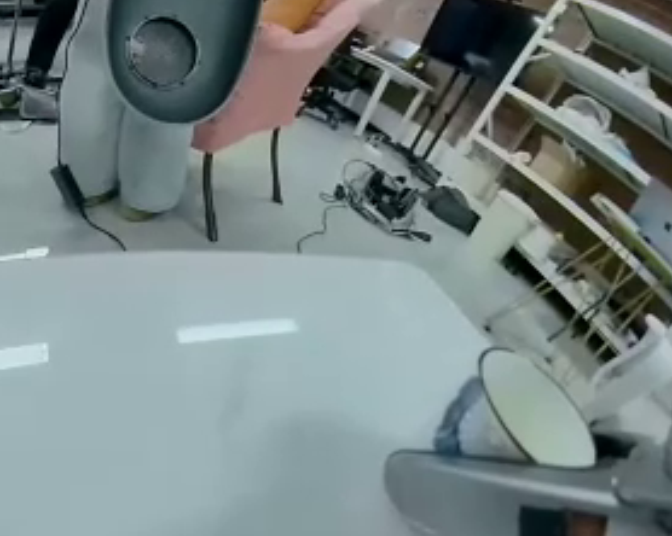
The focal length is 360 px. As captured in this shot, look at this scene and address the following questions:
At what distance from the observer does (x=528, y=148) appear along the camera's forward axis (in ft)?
9.498

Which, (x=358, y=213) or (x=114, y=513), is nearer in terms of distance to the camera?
(x=114, y=513)

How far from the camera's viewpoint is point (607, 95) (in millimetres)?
2289

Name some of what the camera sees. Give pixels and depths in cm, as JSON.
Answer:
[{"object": "mug", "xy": [537, 411], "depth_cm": 15.1}]

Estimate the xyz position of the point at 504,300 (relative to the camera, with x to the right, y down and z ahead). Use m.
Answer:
(0.873, 0.135, 1.818)

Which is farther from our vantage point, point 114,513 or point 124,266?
point 124,266

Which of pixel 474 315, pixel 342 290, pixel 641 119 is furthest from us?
pixel 641 119

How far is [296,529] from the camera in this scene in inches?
5.65

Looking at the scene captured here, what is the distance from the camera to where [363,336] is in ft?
0.961

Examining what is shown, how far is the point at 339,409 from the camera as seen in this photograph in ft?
0.723

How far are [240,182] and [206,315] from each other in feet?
4.590

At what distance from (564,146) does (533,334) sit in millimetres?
1308

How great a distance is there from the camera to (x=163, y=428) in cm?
16.3

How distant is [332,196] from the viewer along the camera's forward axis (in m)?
1.866

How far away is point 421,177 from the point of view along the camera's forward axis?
3285 millimetres

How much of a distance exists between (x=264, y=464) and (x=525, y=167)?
8.743ft

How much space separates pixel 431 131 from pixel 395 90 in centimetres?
83.3

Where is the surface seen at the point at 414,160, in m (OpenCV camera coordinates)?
(0.719, -1.029, 3.524)
